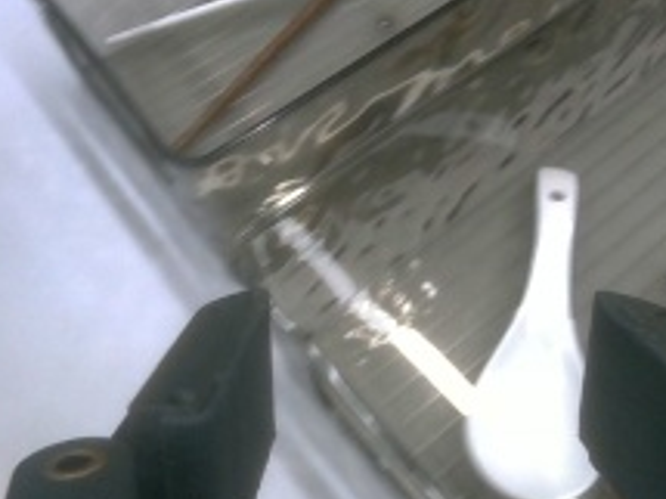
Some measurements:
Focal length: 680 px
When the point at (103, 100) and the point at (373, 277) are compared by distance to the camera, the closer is the point at (373, 277).
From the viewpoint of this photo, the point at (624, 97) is 11.2 in away.
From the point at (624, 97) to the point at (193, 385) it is 10.5 in.
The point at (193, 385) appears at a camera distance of 2.9 in.
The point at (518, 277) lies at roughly 9.8 in from the camera.
